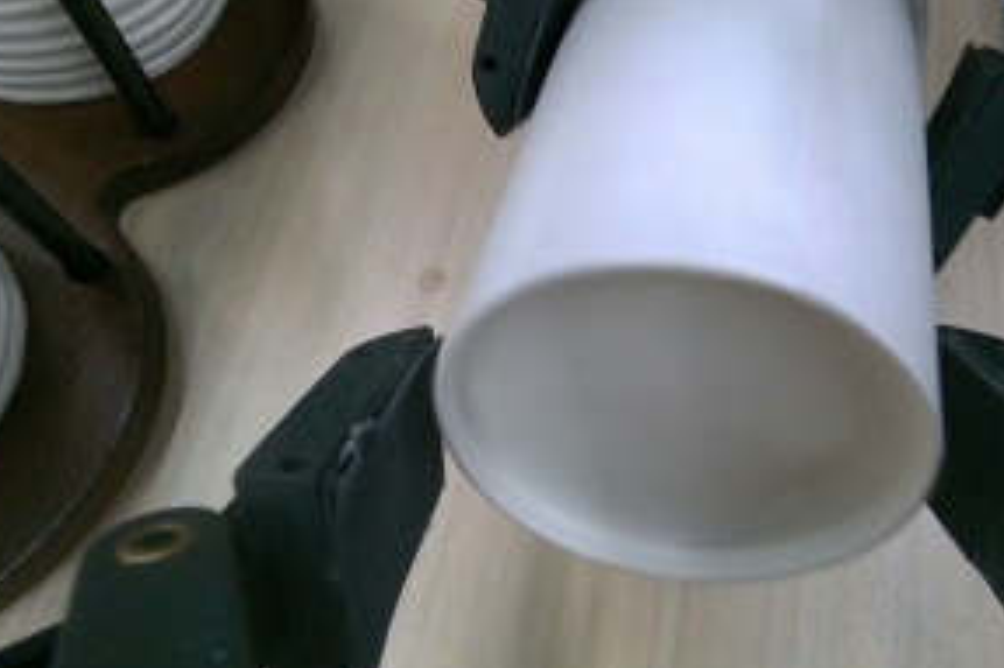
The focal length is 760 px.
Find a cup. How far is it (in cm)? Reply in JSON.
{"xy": [690, 393], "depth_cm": 8.1}
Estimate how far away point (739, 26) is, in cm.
8.9
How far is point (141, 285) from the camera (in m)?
0.162
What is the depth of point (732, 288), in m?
0.069
